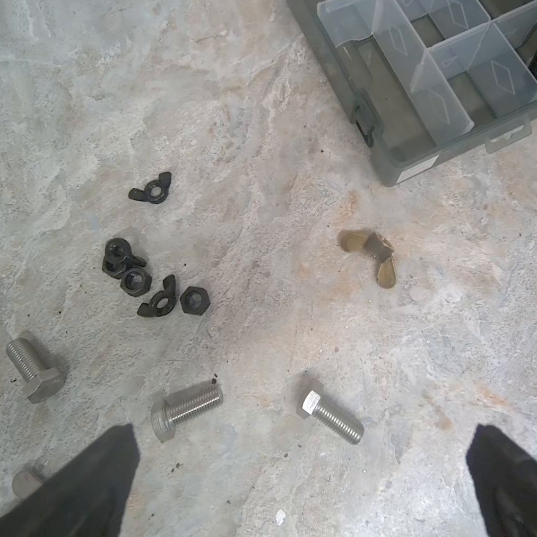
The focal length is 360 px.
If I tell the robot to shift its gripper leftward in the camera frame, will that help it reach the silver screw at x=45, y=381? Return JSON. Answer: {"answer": "yes"}
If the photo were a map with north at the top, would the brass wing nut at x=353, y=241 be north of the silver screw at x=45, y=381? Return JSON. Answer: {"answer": "yes"}
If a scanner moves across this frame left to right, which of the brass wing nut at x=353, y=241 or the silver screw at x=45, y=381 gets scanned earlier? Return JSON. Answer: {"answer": "the silver screw"}
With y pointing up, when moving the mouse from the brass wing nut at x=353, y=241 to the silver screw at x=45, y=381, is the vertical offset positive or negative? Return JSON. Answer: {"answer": "negative"}
